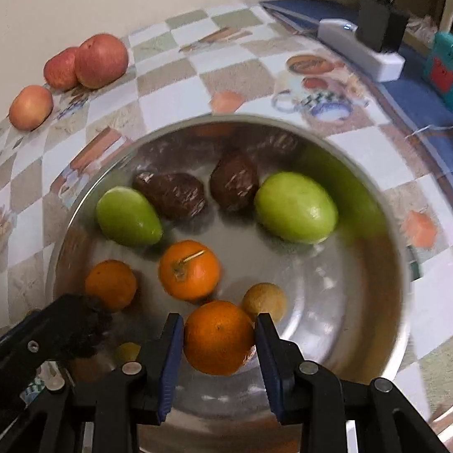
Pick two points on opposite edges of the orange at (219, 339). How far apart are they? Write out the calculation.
True size ≈ 3.7 cm
Edges: (219, 300), (219, 375)
Size in pixels = 375 − 300 = 75 px
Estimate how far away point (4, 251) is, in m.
0.216
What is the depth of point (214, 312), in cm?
12.1
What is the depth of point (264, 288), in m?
0.139
